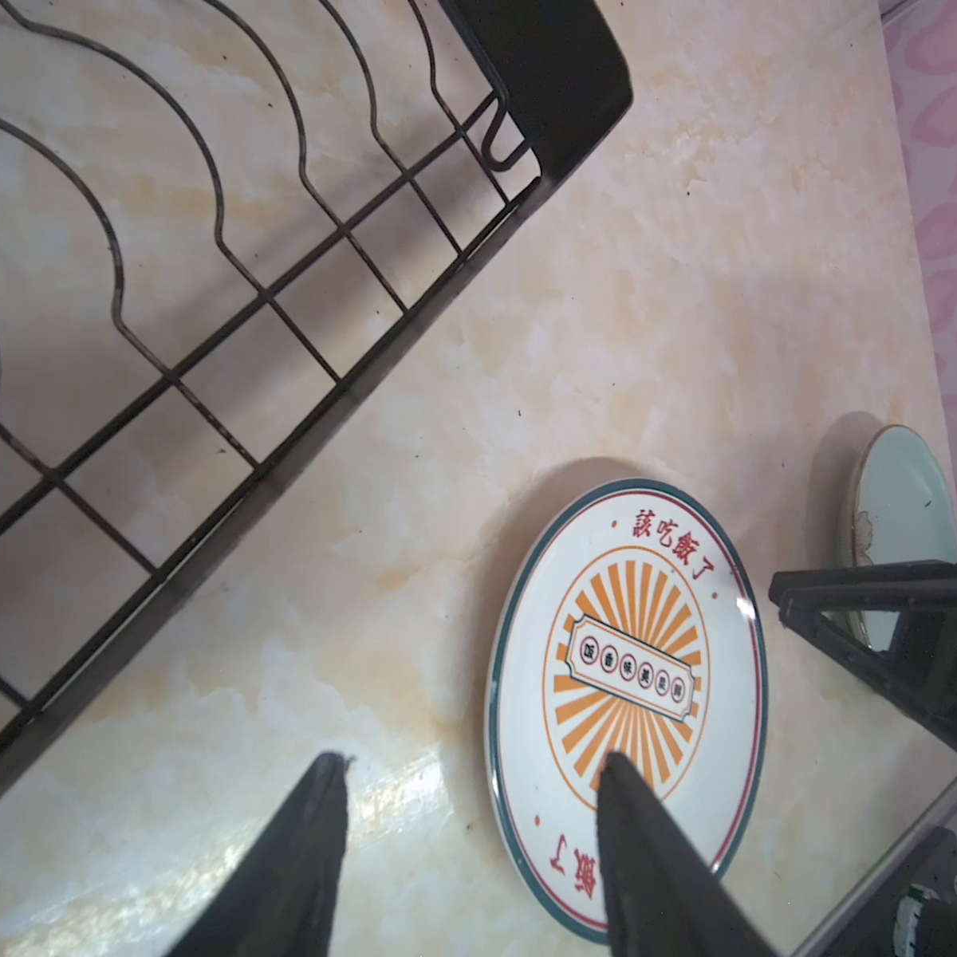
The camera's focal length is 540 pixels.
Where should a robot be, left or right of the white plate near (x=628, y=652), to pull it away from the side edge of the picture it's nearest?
left

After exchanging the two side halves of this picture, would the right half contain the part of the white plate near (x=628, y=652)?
no

